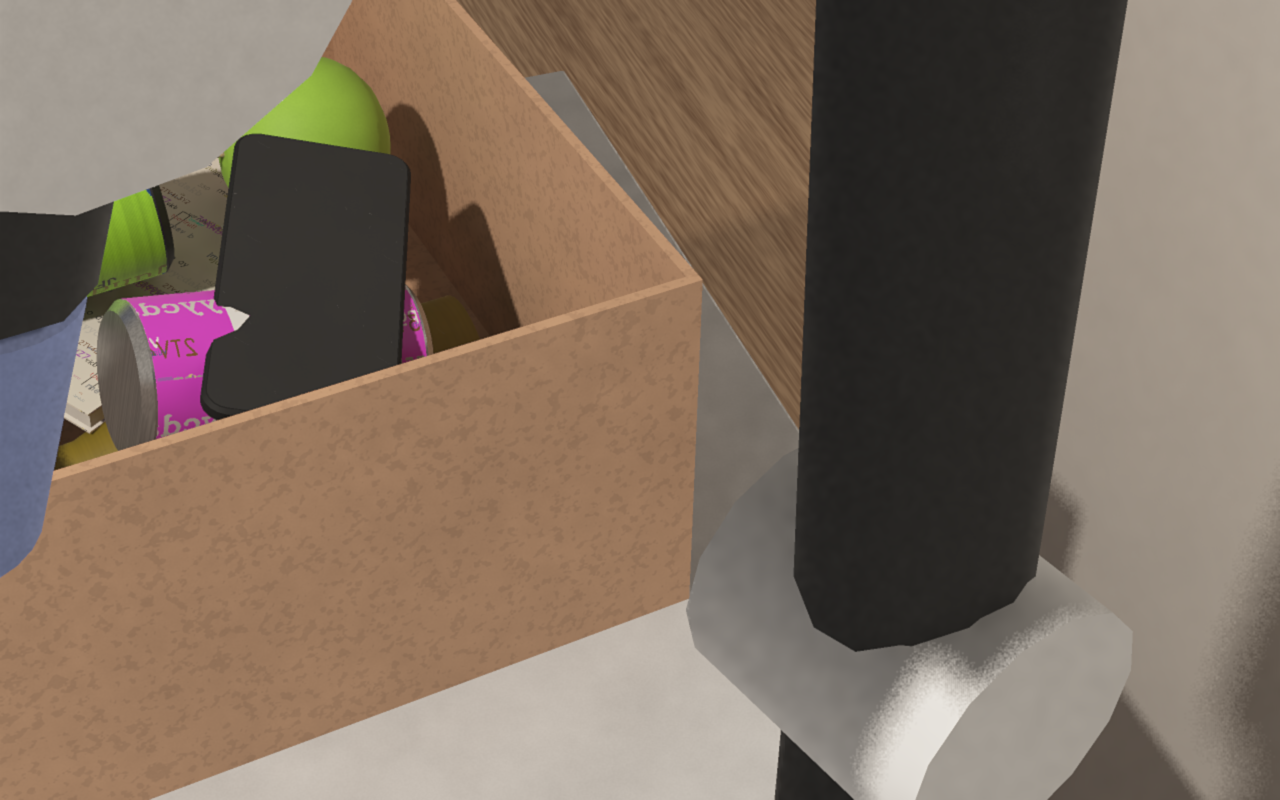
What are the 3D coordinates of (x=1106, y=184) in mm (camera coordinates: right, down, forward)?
(258, -119, 1109)

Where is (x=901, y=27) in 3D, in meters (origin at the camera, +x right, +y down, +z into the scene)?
(0.052, -0.075, 0.402)

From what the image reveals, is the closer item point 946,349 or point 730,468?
point 946,349

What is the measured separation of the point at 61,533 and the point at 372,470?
11.1 centimetres

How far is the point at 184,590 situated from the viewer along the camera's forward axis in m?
0.71

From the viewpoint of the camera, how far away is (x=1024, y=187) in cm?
42.5

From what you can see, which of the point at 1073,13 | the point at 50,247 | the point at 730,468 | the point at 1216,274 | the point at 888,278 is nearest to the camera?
the point at 50,247

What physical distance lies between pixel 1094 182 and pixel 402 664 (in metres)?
0.42

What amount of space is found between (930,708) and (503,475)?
0.27m

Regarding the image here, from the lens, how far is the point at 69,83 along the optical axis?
0.828 ft

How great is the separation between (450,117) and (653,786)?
1.100 ft

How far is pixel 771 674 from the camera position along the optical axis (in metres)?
0.55

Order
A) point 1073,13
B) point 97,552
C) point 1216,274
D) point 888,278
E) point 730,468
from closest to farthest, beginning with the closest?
point 1073,13
point 888,278
point 97,552
point 730,468
point 1216,274

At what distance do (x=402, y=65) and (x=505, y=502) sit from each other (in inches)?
11.85

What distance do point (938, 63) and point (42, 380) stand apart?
19.5 centimetres

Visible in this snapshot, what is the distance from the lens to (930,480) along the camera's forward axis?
482 mm

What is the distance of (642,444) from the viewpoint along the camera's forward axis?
778mm

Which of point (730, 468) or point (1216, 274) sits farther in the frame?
point (1216, 274)

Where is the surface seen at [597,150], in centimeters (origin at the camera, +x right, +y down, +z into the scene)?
(-2.3, -13.8, 110.6)

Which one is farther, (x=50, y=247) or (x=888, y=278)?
(x=888, y=278)

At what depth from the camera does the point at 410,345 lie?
2.660 ft

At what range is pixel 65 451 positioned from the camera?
33.19 inches

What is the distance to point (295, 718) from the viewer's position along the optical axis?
779 millimetres
